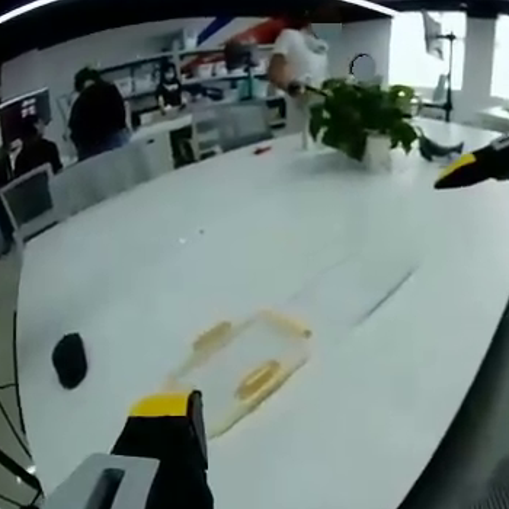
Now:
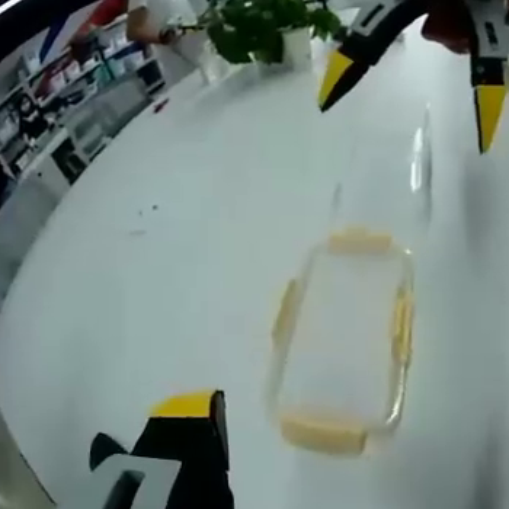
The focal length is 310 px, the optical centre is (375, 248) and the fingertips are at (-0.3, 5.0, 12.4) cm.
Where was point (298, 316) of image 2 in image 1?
[222, 348]
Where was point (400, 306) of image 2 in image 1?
[267, 369]
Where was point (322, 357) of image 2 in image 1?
[211, 374]
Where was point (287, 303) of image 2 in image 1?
[215, 334]
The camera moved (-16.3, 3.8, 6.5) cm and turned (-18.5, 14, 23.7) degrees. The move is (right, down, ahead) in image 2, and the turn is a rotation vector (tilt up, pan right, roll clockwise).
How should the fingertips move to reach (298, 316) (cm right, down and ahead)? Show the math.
Match in image 1: (222, 348)
Lens distortion: too large to triangulate
Estimated depth ≈ 27.0 cm
Right of the camera ≈ -7.0 cm
Down from the camera ≈ 6.1 cm
Offset = (right, down, depth) - fingertips = (-7.0, 6.1, 27.0) - (-0.3, 5.0, 12.4) = (-6.7, 1.1, 14.6) cm
If I closed now, would that point be between the fingertips? no
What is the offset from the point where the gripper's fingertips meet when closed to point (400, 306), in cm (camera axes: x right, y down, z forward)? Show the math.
Match in image 1: (267, 369)
Lens distortion: significant, but it mostly cancels in the depth
Without the rotation = (267, 369) rotated by (18.5, -14, -23.7) degrees = (230, 320)
Shift in x = 230 - 400 = -170 px
Pixels from centre = 230 - 375 = -145 px
Depth = (focal length × move right - pixels from centre × move ahead) / shift = (310 × (-16.3) - (-145) × 6.5) / (-170) = (-5053 - (-942.5)) / (-170) = -4110.5 / (-170) = 24.2 cm
Right of the camera = (x - centre x) × depth / focal length = (400 - 375) × 24.2 / 310 = 2.0 cm
Down from the camera = (y - centre y) × depth / focal length = (306 - 248) × 24.2 / 310 = 4.5 cm
Offset = (right, down, depth) - fingertips = (2.0, 4.5, 24.2) - (-0.3, 5.0, 12.4) = (2.3, -0.5, 11.8) cm
If I closed now, would that point be between the fingertips? no
